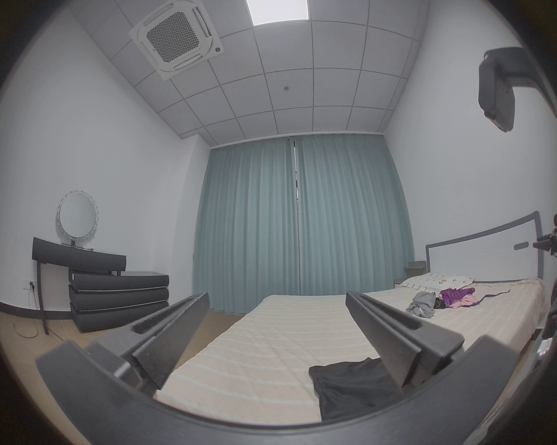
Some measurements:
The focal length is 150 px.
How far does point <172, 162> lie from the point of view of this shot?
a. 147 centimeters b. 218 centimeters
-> b
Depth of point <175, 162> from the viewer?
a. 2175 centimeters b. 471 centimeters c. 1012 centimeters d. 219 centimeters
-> d
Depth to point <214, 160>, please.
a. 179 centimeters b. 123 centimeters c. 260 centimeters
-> c
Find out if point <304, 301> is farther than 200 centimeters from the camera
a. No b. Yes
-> a
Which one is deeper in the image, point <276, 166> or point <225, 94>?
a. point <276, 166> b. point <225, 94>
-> a
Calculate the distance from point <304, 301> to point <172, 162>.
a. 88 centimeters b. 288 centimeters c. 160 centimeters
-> b
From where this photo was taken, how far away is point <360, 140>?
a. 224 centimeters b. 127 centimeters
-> a
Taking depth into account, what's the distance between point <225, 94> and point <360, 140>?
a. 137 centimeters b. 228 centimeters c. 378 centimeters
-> b
